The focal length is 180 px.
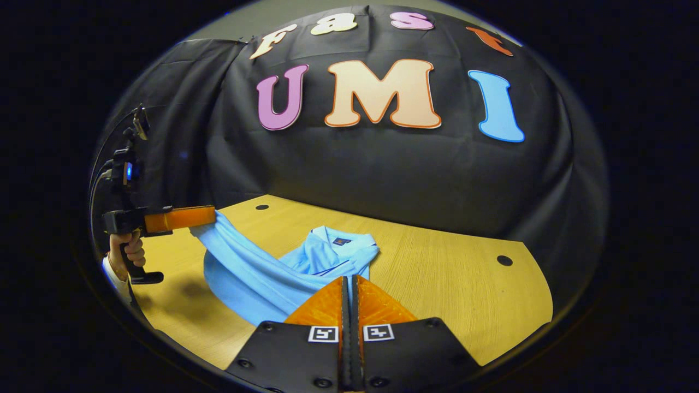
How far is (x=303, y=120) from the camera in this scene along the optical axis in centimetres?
53.8

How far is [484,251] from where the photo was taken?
1.185ft

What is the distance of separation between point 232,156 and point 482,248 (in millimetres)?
1119

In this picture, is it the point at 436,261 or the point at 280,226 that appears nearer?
the point at 436,261

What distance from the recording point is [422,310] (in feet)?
0.695

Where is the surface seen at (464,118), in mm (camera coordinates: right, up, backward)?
(336, 275, -372)

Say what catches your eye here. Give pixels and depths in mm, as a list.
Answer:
- table (464, 284): 258 mm

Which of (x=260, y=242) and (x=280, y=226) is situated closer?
(x=260, y=242)

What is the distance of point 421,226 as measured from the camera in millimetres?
536

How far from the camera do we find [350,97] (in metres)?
0.464

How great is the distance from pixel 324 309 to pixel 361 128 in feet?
1.717

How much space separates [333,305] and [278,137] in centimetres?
67.2

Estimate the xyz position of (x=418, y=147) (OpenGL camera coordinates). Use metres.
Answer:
(0.198, 0.177, -0.454)

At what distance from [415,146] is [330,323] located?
50.4cm

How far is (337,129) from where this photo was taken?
51.7 cm

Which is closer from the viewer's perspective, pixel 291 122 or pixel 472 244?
pixel 472 244

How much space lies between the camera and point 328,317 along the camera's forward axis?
0.075 metres

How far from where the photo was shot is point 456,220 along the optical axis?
482mm
